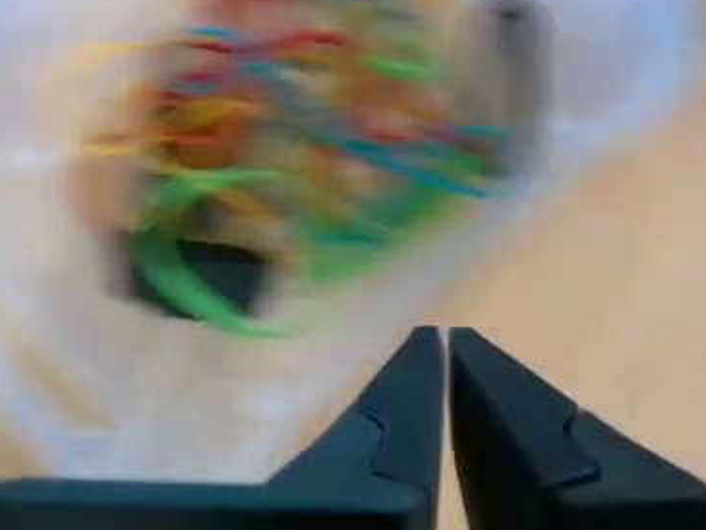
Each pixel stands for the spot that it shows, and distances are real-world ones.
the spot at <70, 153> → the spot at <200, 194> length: 6 cm.
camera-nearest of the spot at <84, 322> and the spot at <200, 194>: The spot at <200, 194>.
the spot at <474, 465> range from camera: 9 cm.
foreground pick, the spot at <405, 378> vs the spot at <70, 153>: The spot at <405, 378>.
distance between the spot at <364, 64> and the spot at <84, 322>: 14 cm.
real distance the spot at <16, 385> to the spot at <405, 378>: 22 cm.
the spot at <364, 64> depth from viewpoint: 22 cm.
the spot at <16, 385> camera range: 25 cm.
